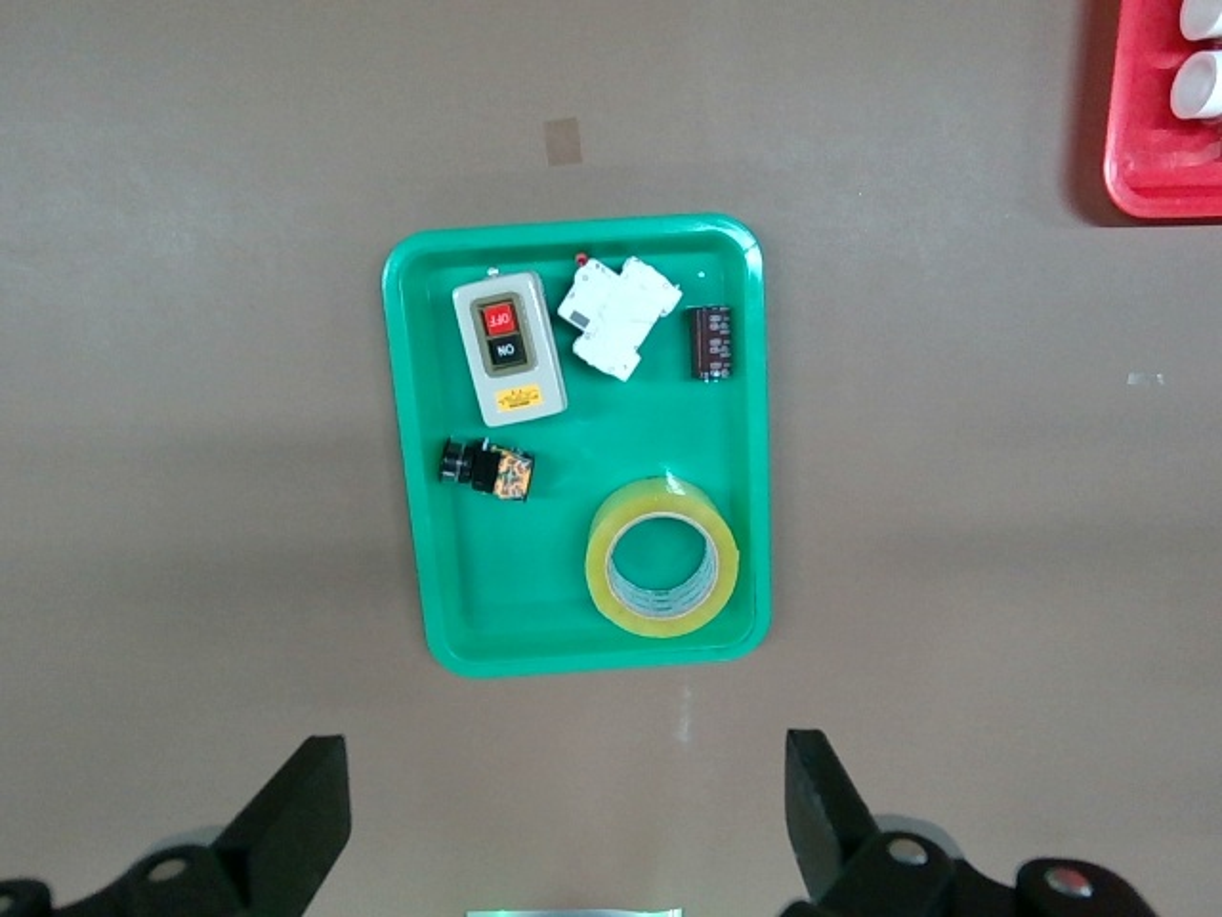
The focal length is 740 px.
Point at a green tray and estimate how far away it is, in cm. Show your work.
Location: (413, 480)
Edge pixels: (569, 222), (596, 669)
Apparent size = √((596 - 569)² + (669 - 222)²) = 448 px
Physical size ≈ 33.4 cm
Distance from the camera = focal length · physical size / apparent size = 740 · 33.4 / 448 = 55.2 cm
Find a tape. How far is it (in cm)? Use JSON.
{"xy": [661, 556], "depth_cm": 58.5}
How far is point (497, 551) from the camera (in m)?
0.58
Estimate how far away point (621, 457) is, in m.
0.56
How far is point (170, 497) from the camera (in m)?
0.56
